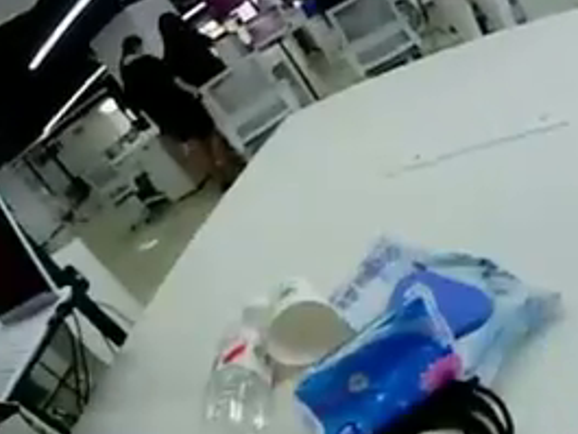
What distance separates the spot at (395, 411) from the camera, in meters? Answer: approximately 0.315 meters
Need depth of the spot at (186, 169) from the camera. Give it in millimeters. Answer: approximately 4249 millimeters
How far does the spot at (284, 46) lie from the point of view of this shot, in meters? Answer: approximately 3.726 meters
